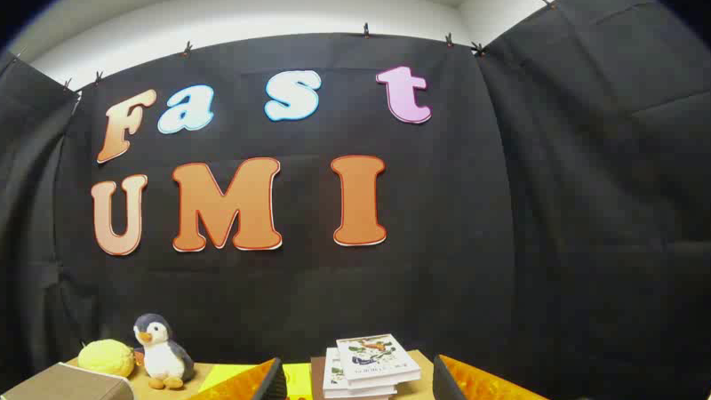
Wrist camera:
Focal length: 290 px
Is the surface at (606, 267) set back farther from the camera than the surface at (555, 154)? No
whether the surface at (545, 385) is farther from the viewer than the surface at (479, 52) No
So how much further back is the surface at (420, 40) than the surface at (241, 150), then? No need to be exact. The gap is 20 centimeters.
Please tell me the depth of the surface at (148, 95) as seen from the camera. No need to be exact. It's 91 centimeters away.
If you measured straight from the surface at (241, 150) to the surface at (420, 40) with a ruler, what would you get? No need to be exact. Looks like 92 centimeters.
